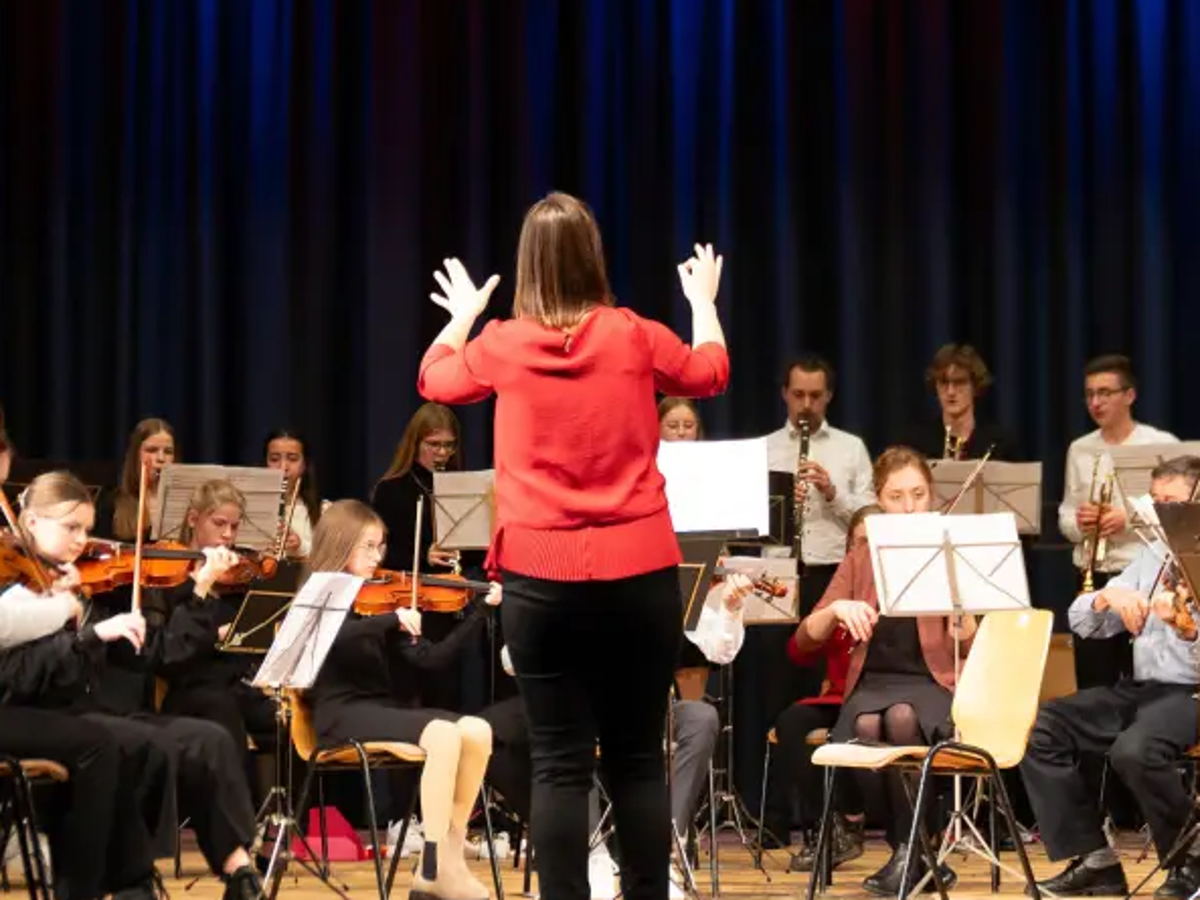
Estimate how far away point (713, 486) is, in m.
6.422
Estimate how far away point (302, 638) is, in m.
5.859
